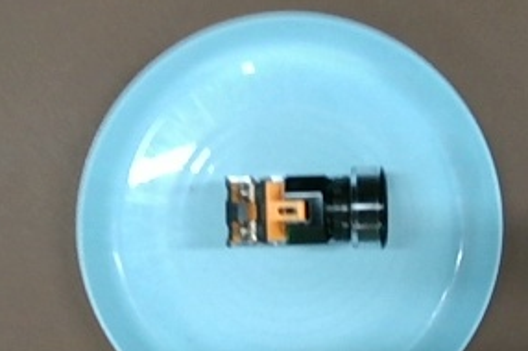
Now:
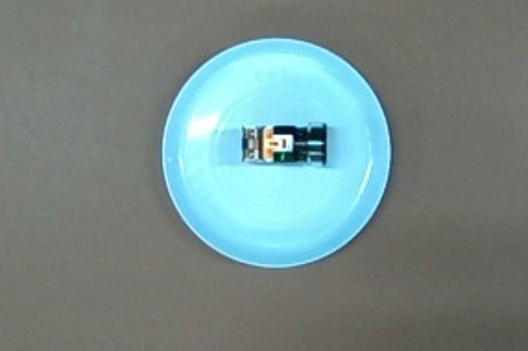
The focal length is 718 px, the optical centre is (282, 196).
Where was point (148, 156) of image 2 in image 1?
[57, 236]
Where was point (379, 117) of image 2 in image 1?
[476, 150]
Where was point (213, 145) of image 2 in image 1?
[174, 212]
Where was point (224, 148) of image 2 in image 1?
[195, 218]
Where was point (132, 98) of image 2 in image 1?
[24, 133]
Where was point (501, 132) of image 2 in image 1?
out of view
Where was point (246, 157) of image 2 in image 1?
[235, 237]
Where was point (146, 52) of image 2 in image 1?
[48, 49]
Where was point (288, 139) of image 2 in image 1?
[314, 201]
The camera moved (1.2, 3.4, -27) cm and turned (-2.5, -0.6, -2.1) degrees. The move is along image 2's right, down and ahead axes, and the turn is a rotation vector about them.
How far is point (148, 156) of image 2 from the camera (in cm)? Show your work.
In image 1: (57, 236)
Lens distortion: small
Corrected for the turn = (57, 236) rotated by (2.5, 0.6, 2.1) degrees = (65, 196)
Parallax in x = 65 - 148 = -83 px
Pixels from centre = 65 - 282 = -217 px
Depth = (focal length * move right - pixels from centre * move ahead) / parallax = (718 * 1.2 - (-217) * (-27)) / (-83) = (861.6 - 5859) / (-83) = -4997.4 / (-83) = 60.2 cm
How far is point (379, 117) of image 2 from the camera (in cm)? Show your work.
In image 1: (476, 150)
Lens distortion: small
Corrected for the turn = (476, 150) rotated by (2.5, 0.6, 2.1) degrees = (487, 126)
Parallax in x = 487 - 379 = 108 px
Pixels from centre = 487 - 282 = 205 px
Depth = (focal length * move right - pixels from centre * move ahead) / parallax = (718 * 1.2 - 205 * (-27)) / 108 = (861.6 - (-5535)) / 108 = 6396.6 / 108 = 59.2 cm
